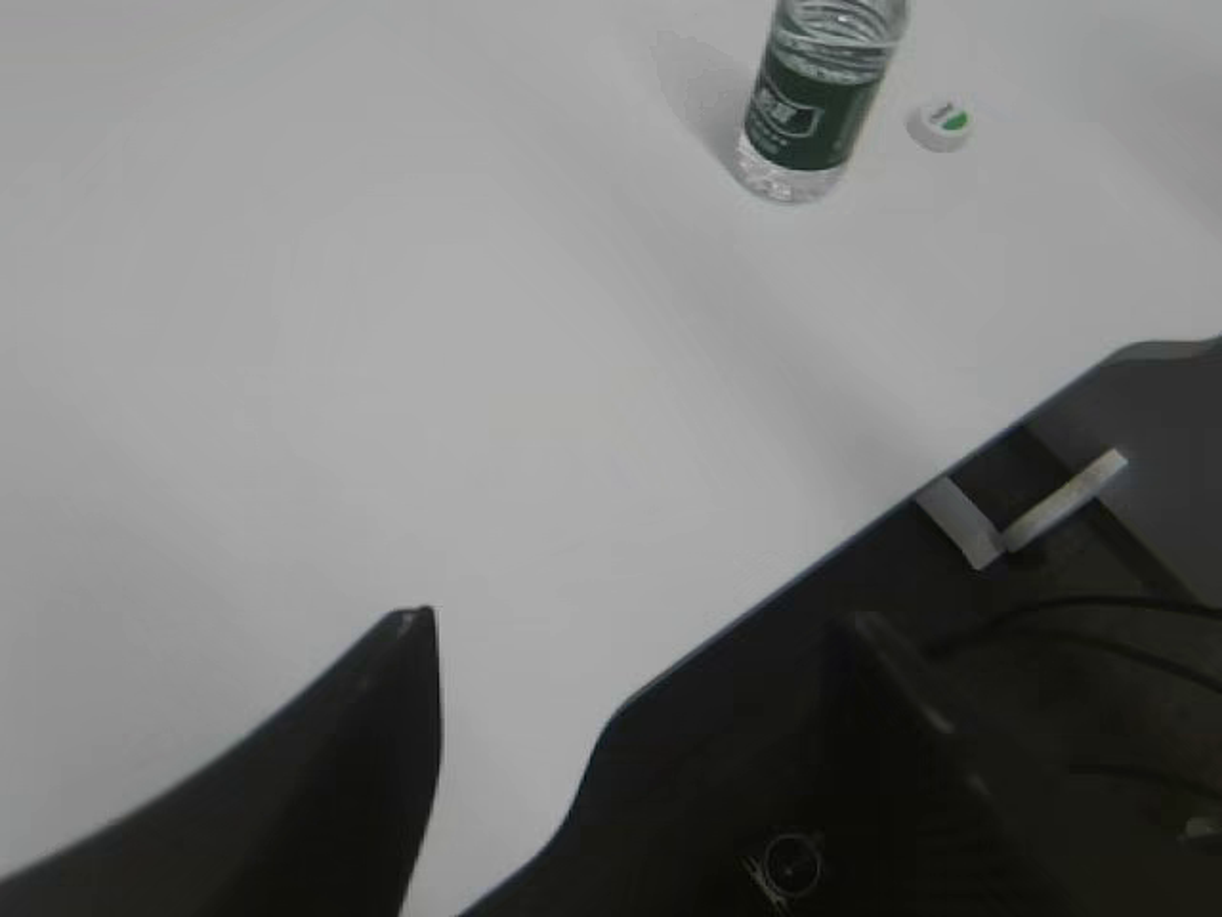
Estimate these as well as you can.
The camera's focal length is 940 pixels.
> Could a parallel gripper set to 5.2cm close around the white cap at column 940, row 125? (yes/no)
yes
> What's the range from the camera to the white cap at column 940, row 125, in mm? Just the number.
509
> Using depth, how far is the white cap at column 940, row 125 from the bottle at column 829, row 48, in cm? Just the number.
12.2
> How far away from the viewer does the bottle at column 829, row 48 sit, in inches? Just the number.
16.4
